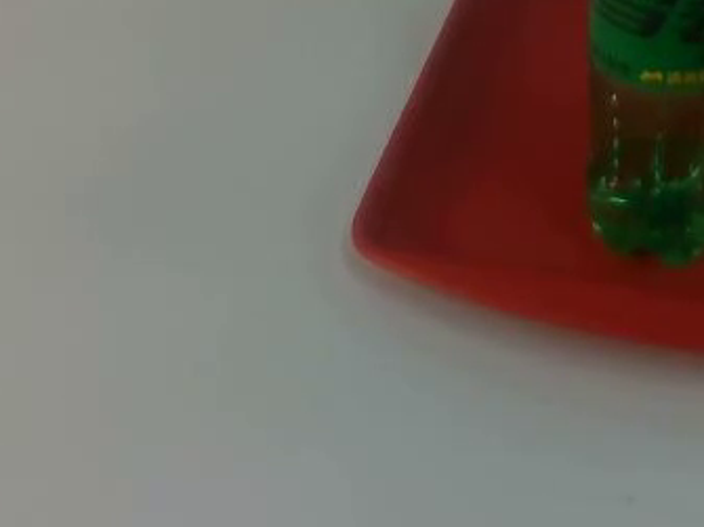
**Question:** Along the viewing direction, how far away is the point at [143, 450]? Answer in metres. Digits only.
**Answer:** 0.485

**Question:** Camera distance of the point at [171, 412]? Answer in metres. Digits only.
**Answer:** 0.496

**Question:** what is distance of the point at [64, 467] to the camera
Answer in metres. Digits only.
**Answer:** 0.484

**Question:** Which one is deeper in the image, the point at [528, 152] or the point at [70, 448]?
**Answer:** point at [528, 152]

